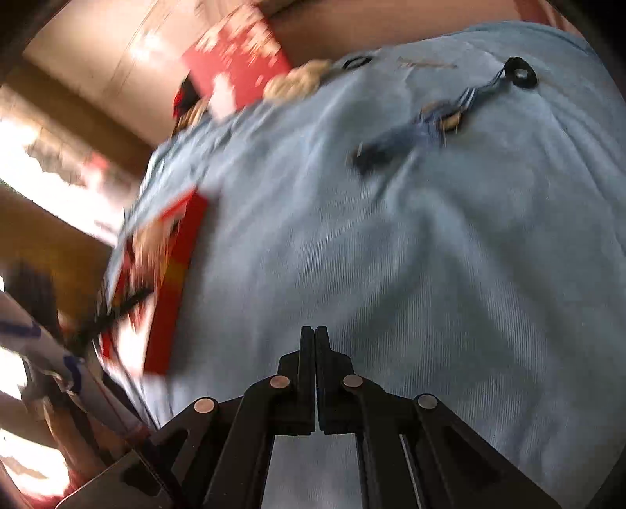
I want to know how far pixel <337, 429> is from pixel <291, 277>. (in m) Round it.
Roughly 0.12 metres in a straight line.
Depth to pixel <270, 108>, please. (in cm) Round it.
Pixel <270, 108> sits about 35 centimetres away.
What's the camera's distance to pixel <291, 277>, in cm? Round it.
Close to 18 centimetres.
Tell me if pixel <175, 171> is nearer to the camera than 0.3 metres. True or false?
False.
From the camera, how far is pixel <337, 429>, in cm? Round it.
That's 6 centimetres.
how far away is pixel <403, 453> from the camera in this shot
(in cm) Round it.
Looks like 4 centimetres.
